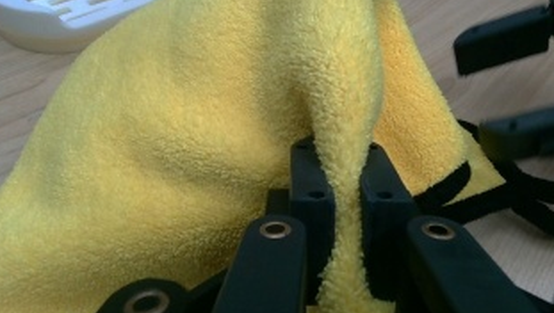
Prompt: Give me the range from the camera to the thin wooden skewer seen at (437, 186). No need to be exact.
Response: I can't find the thin wooden skewer in this picture.

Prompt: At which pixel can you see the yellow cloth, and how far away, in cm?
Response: (212, 112), 11 cm

